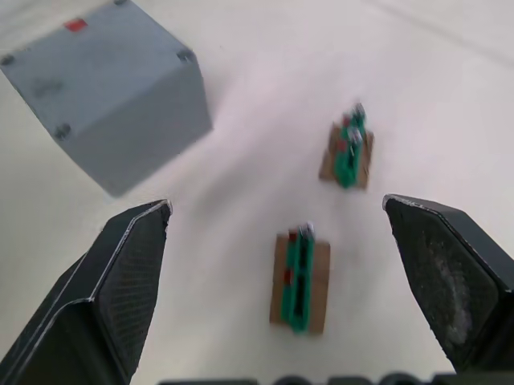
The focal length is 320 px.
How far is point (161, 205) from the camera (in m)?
0.100
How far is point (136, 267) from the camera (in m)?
0.074
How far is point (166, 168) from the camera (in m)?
0.188
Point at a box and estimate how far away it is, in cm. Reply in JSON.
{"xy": [111, 84], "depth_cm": 14.4}
